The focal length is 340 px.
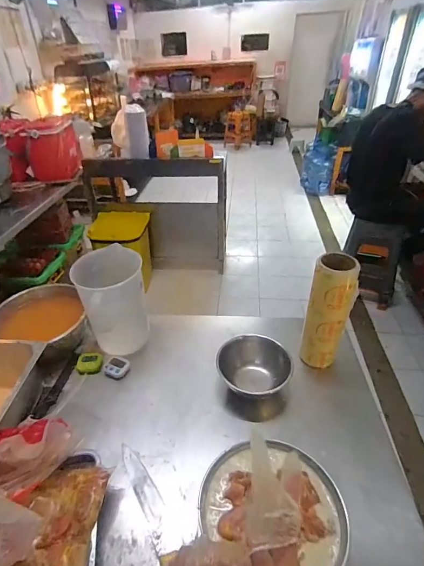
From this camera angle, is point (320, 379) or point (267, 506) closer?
point (267, 506)

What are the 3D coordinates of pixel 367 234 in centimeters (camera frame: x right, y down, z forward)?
(97.3, -30.4, 218.6)

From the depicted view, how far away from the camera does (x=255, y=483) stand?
38.2 cm

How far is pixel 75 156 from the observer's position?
7.210ft

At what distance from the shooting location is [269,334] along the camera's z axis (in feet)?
3.364

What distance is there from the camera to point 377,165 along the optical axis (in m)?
1.972

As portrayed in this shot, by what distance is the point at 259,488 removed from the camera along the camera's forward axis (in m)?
0.380

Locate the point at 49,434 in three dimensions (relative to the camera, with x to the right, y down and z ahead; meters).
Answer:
(-0.332, 0.311, 0.662)

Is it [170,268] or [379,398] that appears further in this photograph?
[170,268]

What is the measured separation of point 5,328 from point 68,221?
60.44 inches

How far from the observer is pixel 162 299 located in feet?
7.812

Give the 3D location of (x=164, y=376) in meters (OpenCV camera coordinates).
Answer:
(-0.134, 0.261, 0.921)

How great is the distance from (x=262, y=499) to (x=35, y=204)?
6.659ft

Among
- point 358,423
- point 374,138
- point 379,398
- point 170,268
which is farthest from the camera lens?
point 170,268

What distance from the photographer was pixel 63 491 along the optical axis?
0.629 m

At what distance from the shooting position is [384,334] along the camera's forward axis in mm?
2275

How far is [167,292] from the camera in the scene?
2460 mm

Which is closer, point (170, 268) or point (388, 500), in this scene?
point (388, 500)

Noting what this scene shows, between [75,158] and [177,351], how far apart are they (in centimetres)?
178.4

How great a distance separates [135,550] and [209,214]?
7.282 feet

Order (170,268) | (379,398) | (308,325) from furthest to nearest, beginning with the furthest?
(170,268) → (379,398) → (308,325)

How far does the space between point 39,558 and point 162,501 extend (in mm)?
226

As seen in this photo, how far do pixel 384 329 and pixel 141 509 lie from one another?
2.071 m
